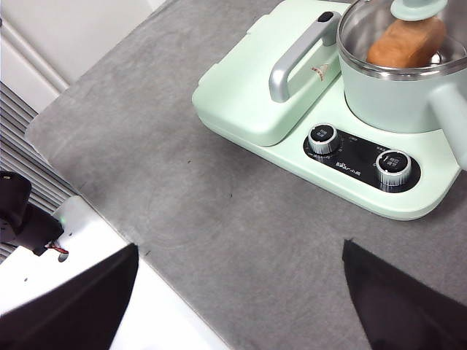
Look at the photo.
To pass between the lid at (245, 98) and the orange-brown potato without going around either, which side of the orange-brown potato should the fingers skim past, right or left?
left
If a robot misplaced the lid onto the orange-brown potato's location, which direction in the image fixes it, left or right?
left
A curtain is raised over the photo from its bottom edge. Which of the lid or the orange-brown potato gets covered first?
the lid
